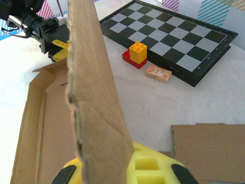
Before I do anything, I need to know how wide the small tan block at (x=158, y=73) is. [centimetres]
3.1
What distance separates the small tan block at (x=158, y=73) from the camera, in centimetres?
37.1
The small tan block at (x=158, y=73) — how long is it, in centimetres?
6.1
